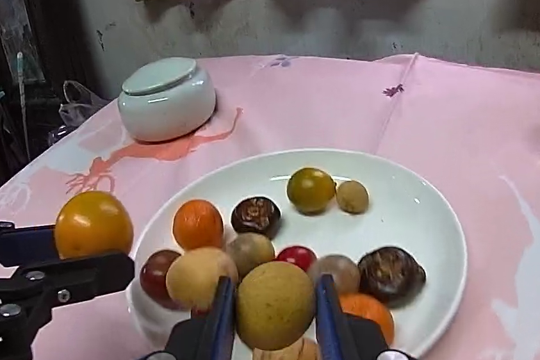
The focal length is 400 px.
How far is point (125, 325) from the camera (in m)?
0.28
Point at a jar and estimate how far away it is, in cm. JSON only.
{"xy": [166, 107], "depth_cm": 48.1}
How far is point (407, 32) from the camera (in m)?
0.95
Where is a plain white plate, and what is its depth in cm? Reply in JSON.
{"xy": [437, 219], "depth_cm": 29.3}
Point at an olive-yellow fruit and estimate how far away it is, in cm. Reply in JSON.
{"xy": [312, 190], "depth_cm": 33.5}
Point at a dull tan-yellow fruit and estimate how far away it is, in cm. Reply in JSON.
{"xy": [275, 305], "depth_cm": 10.8}
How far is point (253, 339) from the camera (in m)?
0.11
